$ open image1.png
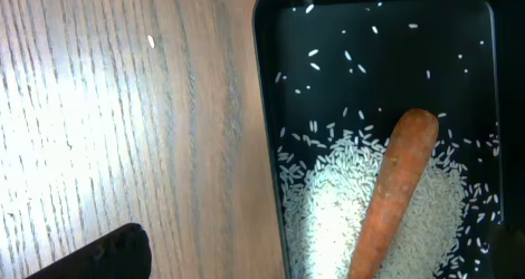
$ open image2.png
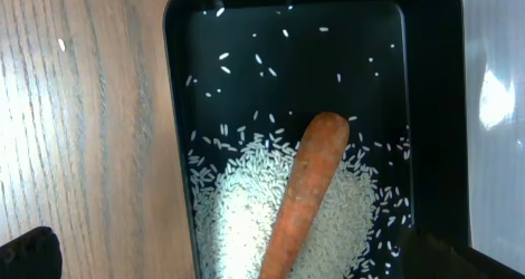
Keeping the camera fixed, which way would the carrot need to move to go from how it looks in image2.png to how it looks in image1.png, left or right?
Right
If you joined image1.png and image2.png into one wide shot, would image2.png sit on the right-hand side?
Yes
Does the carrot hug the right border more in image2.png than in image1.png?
No
